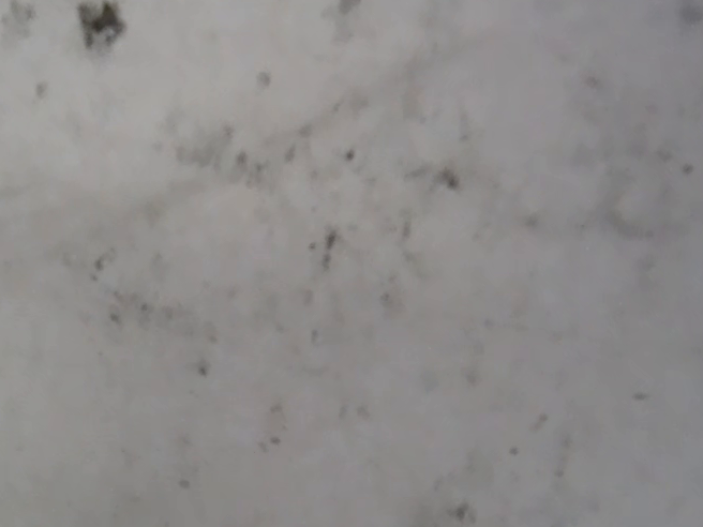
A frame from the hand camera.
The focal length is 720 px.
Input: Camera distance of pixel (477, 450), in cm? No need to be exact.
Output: That's 10 centimetres.
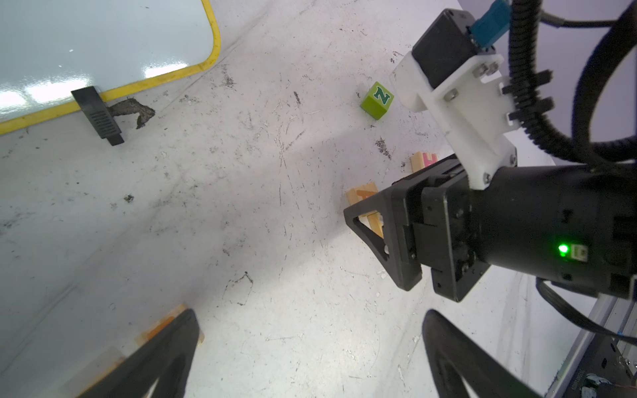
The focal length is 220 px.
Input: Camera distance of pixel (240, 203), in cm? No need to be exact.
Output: That's 20 centimetres.
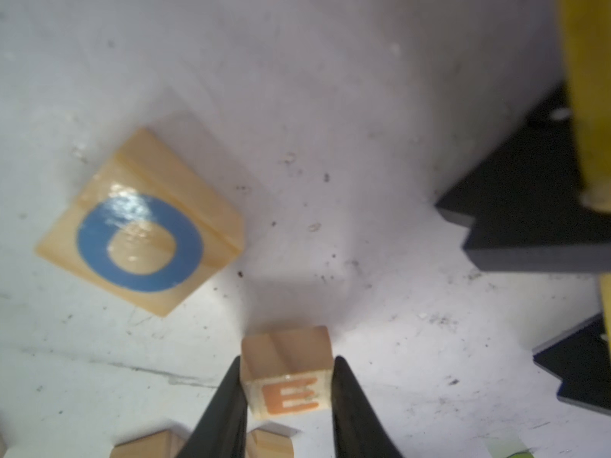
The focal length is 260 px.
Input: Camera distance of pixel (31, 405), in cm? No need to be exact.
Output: That's 10 centimetres.
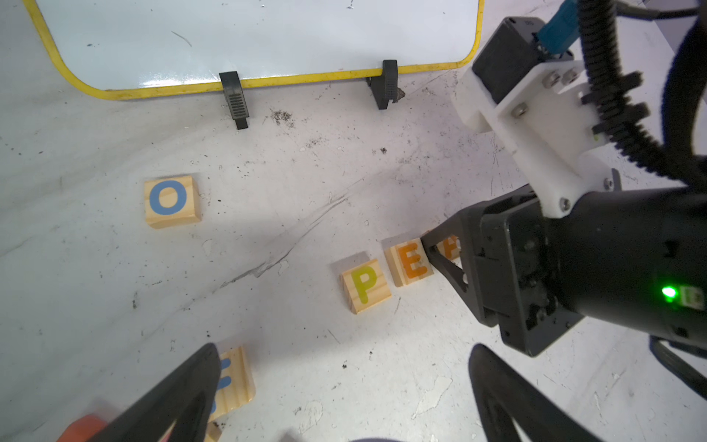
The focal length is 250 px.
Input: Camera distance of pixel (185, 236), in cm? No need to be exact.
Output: That's 18 centimetres.
